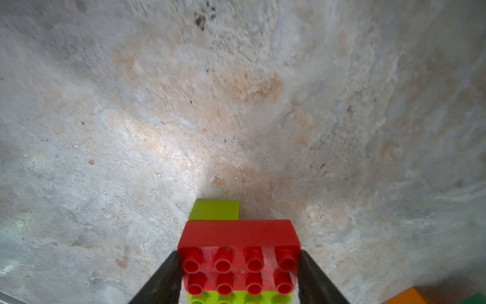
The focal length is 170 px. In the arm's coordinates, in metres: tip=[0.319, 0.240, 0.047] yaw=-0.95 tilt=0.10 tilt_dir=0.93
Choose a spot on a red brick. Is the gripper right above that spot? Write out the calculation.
Red brick: pixel (238, 234)
Where the gripper would land: (237, 257)
Offset right in the picture ≈ 0.000 m
Offset up in the picture ≈ 0.016 m
Picture right, in the arm's axes = (cos(yaw), sin(yaw)) = (cos(-0.95), sin(-0.95)) = (0.582, -0.813)
Picture up, in the arm's axes = (-sin(yaw), cos(yaw)) = (0.813, 0.582)
Move = offset right · picture right + offset up · picture up = 0.000 · (0.582, -0.813) + 0.016 · (0.813, 0.582) = (0.013, 0.009) m
New position = tip + move = (0.319, 0.240) + (0.013, 0.009) = (0.332, 0.249) m
Length of the move = √(0.013² + 0.009²) = 0.016 m
Lined up (within 0.02 m)? 0.016 < 0.02, so yes
